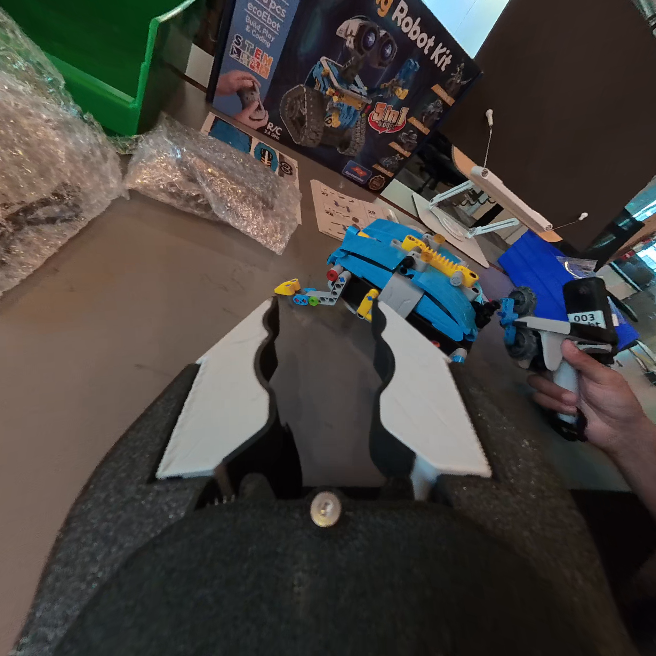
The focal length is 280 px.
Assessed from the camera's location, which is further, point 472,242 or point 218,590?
point 472,242

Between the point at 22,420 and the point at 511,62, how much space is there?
700 millimetres

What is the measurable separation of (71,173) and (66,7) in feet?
1.153

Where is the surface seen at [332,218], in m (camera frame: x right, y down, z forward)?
(0.007, -0.150, 0.386)

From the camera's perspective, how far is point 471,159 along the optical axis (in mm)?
501

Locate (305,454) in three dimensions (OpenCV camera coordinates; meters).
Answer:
(-0.014, 0.082, 0.182)

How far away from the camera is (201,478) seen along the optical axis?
0.199ft

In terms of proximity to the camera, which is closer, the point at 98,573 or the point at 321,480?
the point at 98,573

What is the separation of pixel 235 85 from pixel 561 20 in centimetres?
49.9

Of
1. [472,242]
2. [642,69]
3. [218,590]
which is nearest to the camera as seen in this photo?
[218,590]

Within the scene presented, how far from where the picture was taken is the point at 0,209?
15.0 cm

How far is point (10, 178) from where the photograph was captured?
156 millimetres

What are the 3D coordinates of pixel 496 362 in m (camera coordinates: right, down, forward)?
(0.246, 0.050, 0.405)

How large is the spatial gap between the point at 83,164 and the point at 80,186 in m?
0.015

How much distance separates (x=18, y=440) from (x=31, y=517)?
32 millimetres

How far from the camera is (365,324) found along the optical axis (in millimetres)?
293

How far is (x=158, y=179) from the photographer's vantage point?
0.215 m

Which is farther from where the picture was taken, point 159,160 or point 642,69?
point 642,69

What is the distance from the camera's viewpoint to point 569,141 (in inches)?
19.74

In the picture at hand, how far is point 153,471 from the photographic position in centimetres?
6.1

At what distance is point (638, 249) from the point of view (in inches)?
141.99

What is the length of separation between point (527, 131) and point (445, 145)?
221.2 cm

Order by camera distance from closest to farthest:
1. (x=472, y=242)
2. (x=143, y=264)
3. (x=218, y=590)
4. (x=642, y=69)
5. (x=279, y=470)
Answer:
(x=218, y=590) → (x=279, y=470) → (x=143, y=264) → (x=642, y=69) → (x=472, y=242)
